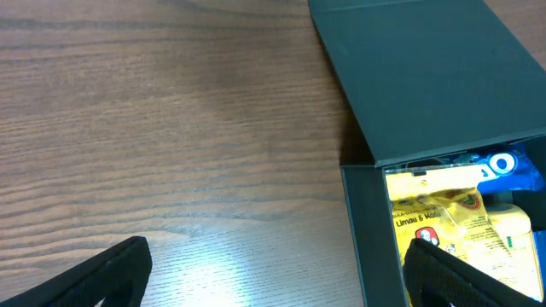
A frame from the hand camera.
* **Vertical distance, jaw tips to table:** 19cm
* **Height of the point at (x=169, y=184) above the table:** 0cm
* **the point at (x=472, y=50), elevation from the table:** 4cm
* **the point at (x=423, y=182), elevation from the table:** 5cm
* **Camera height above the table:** 28cm
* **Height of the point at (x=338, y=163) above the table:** 0cm
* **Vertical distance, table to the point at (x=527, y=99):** 7cm
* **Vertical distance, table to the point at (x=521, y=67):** 5cm
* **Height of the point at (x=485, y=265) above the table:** 9cm
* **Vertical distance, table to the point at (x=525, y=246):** 6cm
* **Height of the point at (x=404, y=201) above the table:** 5cm
